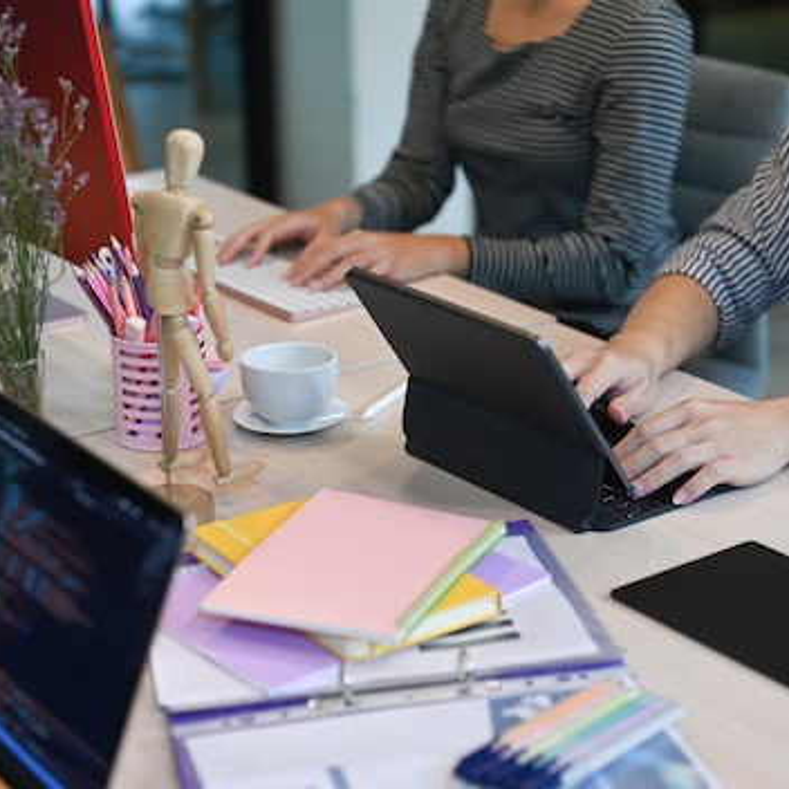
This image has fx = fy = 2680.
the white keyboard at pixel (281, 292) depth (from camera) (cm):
274
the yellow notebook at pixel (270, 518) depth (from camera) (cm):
205
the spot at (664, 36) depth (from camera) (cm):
296
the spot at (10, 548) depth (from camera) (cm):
171
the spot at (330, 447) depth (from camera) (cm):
230
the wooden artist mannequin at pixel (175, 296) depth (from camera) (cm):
206
